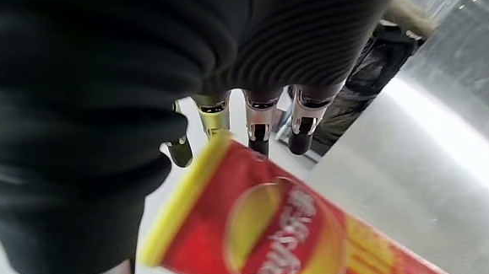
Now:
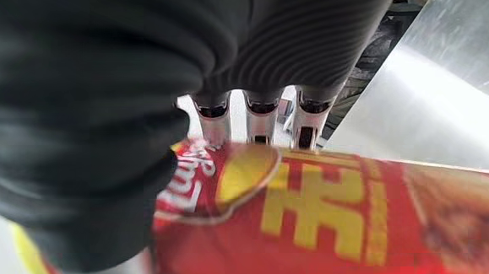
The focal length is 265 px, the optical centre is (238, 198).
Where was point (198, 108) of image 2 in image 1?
on the gripper
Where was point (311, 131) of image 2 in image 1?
on the gripper
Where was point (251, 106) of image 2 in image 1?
on the gripper
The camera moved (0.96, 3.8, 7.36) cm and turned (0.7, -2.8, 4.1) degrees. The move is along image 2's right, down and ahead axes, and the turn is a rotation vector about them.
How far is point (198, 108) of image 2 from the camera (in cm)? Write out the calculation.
In image 1: it moves with the camera, so can't triangulate
Depth ~ 12.1 cm
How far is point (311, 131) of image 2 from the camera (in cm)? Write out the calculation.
In image 1: it moves with the camera, so can't triangulate
Depth ~ 13.4 cm
